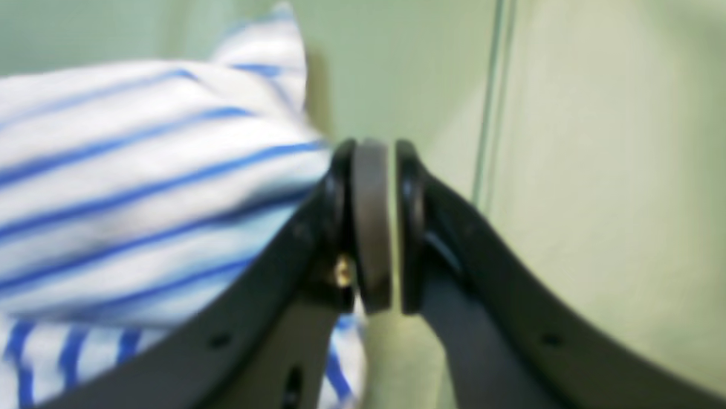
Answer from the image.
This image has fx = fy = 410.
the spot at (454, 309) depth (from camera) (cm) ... 8.1
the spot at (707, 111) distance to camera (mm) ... 174
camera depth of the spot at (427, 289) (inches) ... 3.8
